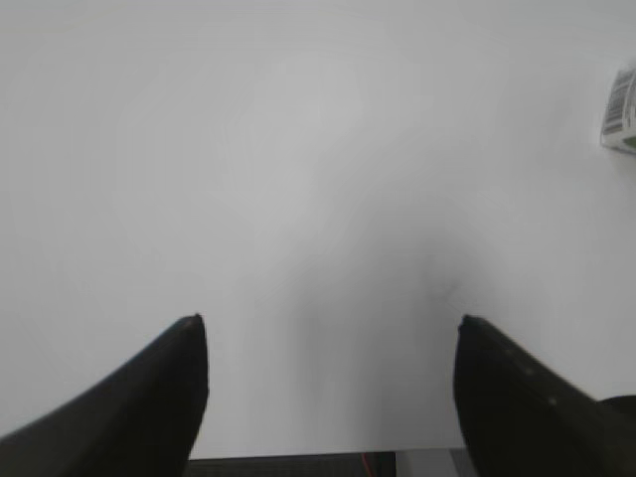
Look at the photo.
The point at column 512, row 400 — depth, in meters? about 0.088 m
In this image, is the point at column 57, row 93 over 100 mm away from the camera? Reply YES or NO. YES
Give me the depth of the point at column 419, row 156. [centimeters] about 24.6 cm
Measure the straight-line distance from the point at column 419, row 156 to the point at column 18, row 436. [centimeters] about 20.9 cm
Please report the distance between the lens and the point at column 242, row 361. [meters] about 0.253 m
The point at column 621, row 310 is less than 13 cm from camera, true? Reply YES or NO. NO
